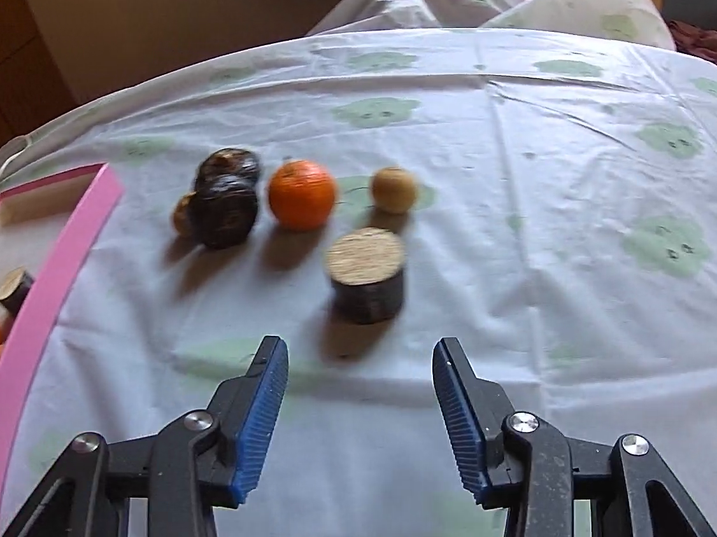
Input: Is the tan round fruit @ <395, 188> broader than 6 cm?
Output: No
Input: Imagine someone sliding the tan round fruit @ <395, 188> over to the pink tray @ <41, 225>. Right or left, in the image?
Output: Left
